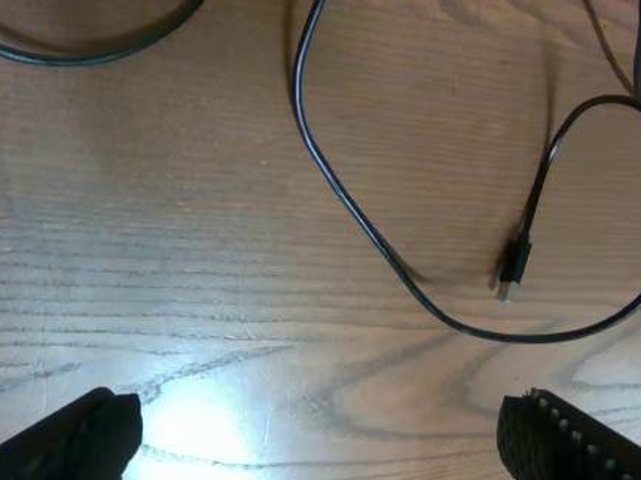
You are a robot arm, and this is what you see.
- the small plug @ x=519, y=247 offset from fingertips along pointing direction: 206 millimetres
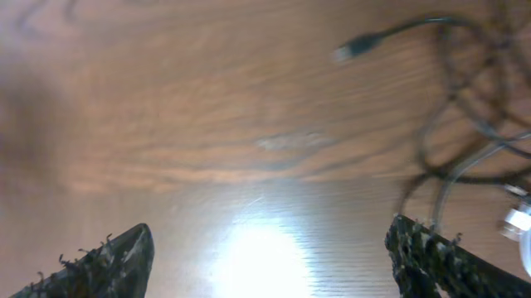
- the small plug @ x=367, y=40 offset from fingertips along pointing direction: 226 millimetres
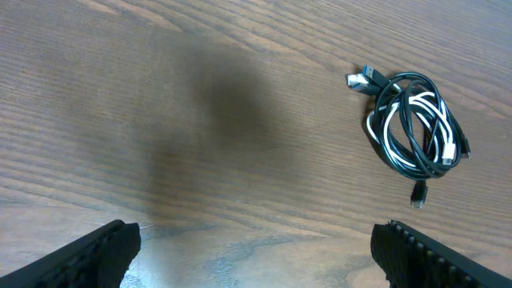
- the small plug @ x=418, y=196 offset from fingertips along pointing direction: 158 millimetres
